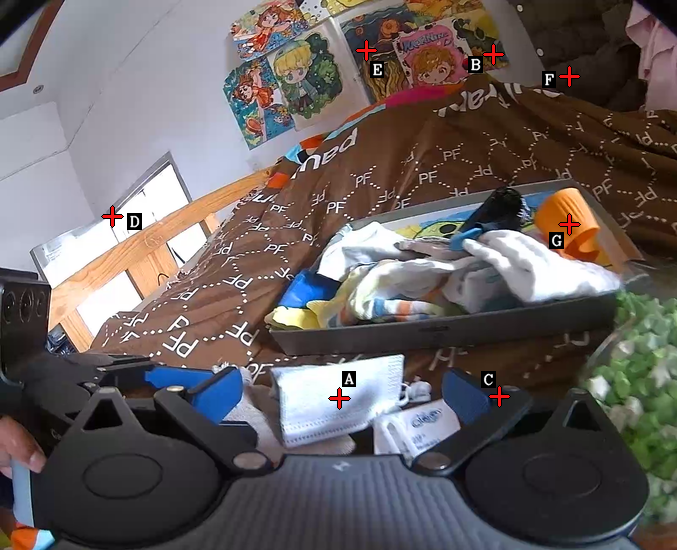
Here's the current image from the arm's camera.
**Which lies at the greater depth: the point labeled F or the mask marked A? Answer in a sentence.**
The point labeled F sits farther back.

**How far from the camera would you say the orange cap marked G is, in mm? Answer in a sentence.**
It's roughly 181 mm from the lens.

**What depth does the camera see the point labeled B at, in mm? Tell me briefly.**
About 724 mm.

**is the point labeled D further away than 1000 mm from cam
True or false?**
true

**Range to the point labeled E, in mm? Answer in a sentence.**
I'd say 854 mm.

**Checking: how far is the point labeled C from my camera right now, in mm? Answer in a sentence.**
That's 87 mm.

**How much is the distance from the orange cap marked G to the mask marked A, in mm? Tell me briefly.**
About 201 mm.

